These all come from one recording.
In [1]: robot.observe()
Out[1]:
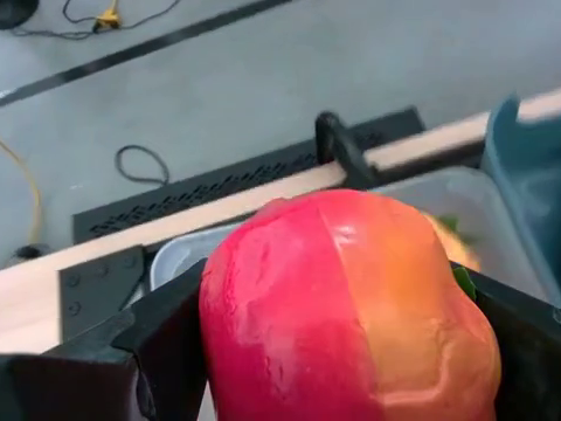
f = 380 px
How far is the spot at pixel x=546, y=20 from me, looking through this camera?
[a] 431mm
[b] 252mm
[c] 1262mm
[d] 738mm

[c] 1262mm

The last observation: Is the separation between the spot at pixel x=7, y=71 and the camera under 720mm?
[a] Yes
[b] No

[b] No

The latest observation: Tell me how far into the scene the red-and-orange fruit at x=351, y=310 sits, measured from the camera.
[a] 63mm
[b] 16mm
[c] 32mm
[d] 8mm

[a] 63mm

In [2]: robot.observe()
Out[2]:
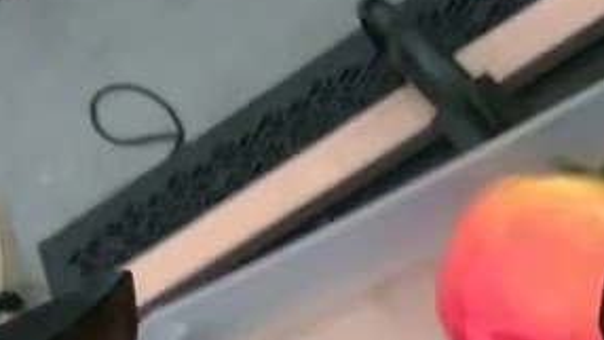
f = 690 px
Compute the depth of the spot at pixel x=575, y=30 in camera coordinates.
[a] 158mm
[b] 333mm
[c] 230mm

[c] 230mm

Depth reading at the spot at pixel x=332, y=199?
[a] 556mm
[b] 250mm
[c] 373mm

[b] 250mm

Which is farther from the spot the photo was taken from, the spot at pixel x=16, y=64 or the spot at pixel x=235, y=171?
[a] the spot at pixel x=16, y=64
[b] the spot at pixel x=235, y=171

[a] the spot at pixel x=16, y=64

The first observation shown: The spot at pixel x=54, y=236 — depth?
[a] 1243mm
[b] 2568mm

[a] 1243mm

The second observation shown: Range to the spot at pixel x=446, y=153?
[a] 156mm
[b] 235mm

[b] 235mm

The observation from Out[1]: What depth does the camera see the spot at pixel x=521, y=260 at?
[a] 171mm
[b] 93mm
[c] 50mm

[a] 171mm

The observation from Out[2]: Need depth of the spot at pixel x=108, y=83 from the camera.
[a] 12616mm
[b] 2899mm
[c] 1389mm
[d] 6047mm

[c] 1389mm

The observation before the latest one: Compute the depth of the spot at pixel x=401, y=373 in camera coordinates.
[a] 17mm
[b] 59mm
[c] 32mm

[b] 59mm

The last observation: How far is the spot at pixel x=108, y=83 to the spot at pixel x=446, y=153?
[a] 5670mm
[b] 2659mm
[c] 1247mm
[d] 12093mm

[c] 1247mm

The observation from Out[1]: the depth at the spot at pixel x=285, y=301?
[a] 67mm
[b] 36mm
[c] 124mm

[a] 67mm

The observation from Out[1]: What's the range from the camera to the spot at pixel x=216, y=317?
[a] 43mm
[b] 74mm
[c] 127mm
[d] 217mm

[b] 74mm

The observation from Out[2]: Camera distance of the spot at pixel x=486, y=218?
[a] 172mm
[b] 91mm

[a] 172mm

